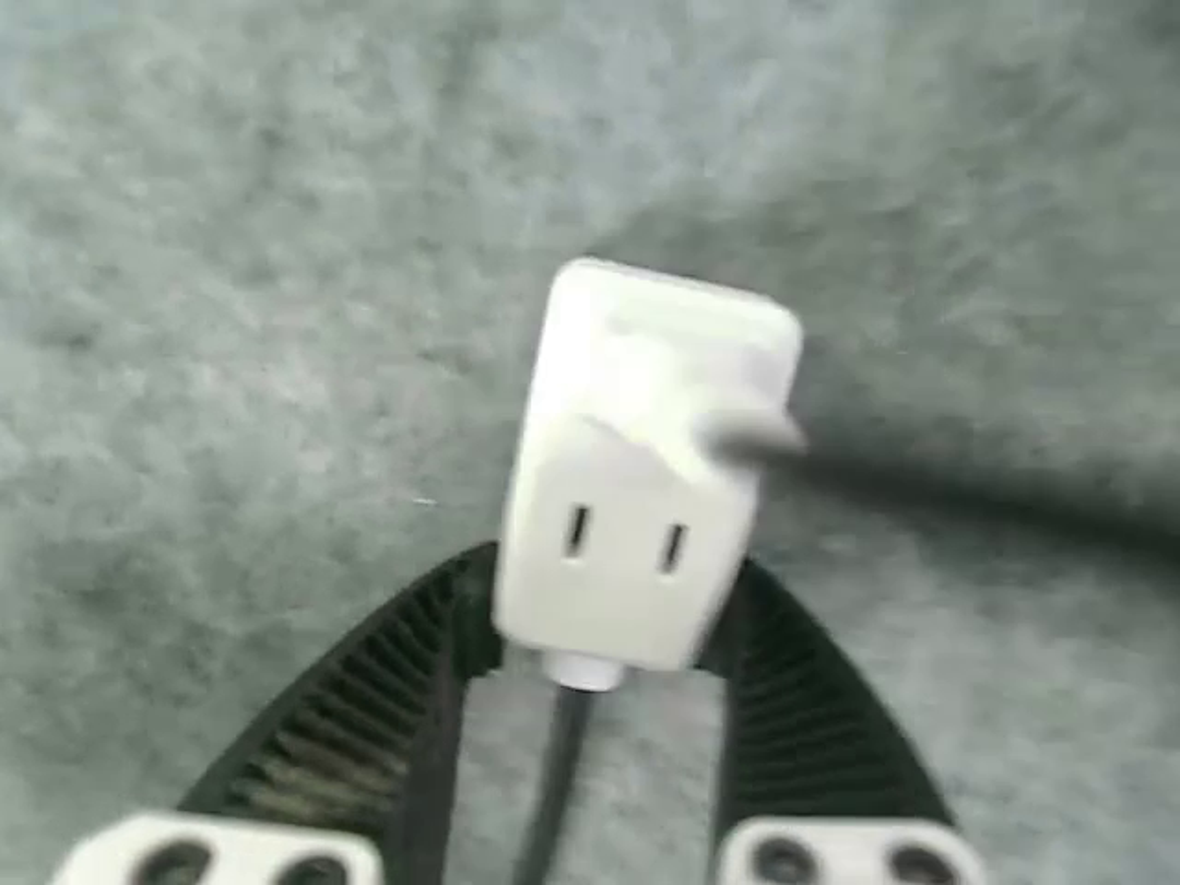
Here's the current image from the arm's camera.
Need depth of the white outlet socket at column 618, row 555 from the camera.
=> The white outlet socket at column 618, row 555 sits 4.1 inches from the camera.
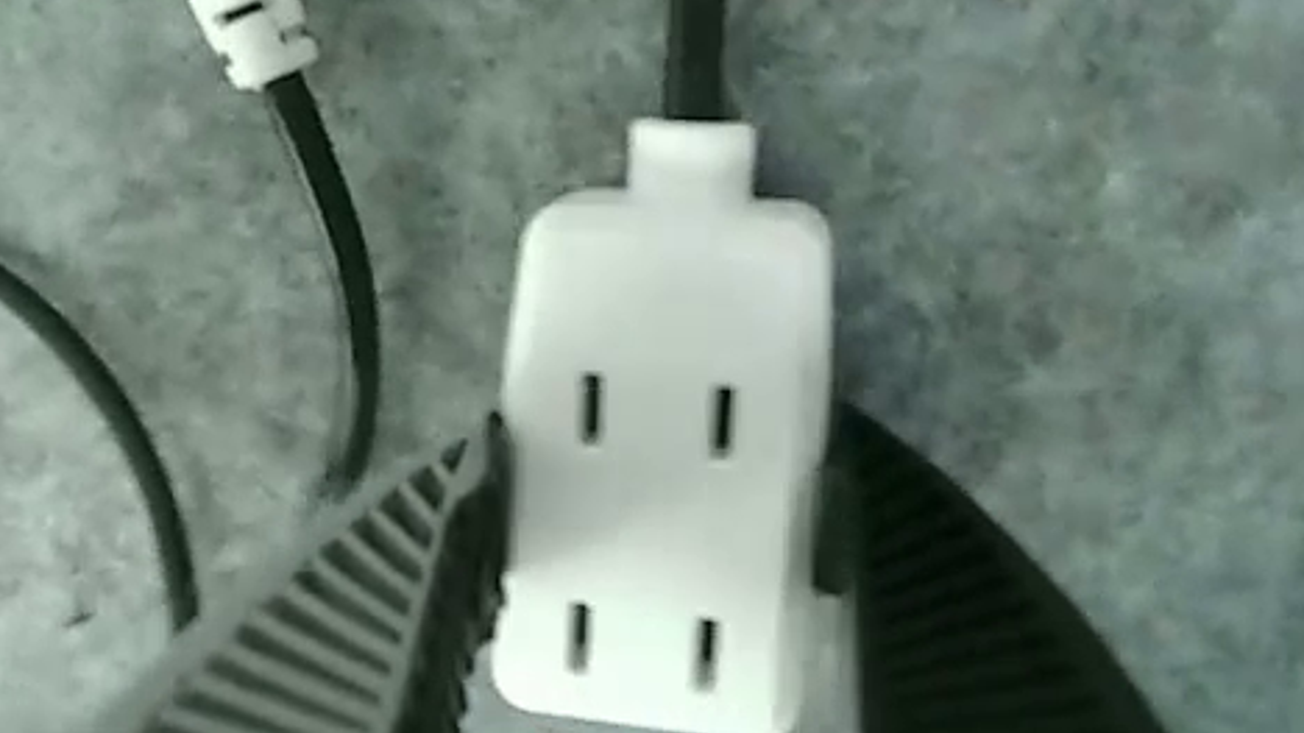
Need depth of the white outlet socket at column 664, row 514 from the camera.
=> The white outlet socket at column 664, row 514 sits 4.5 inches from the camera.
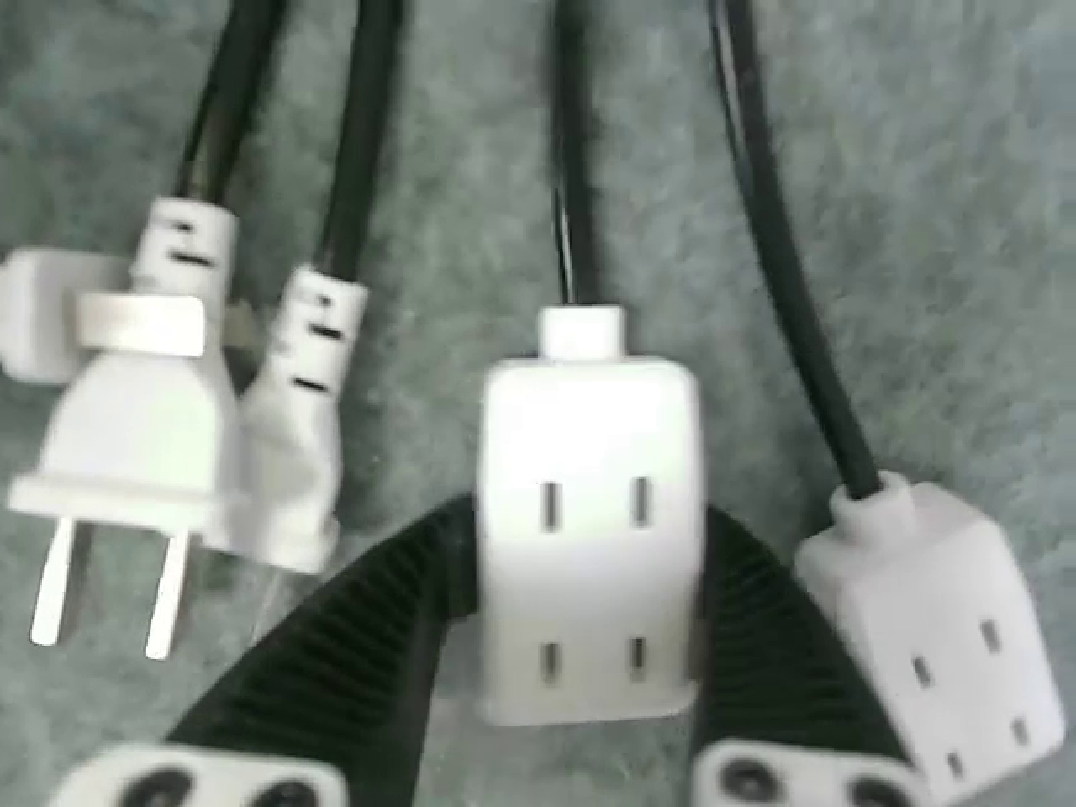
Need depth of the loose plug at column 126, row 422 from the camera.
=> The loose plug at column 126, row 422 sits 3.3 inches from the camera.
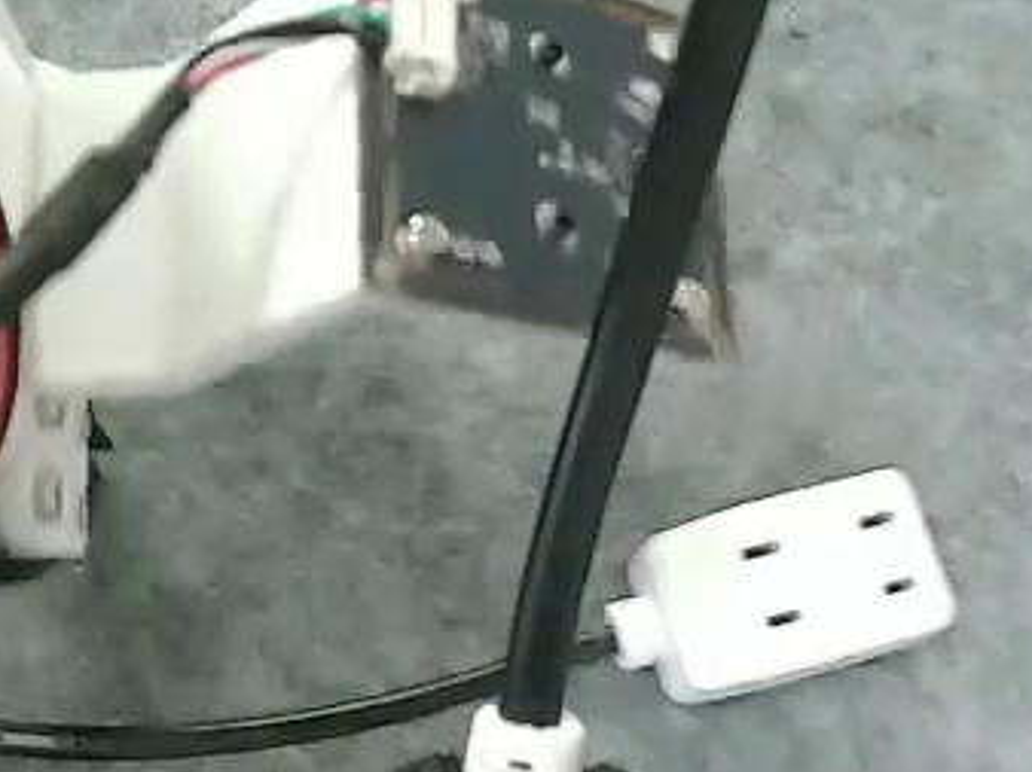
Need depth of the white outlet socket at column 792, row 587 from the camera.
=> The white outlet socket at column 792, row 587 sits 9.0 inches from the camera.
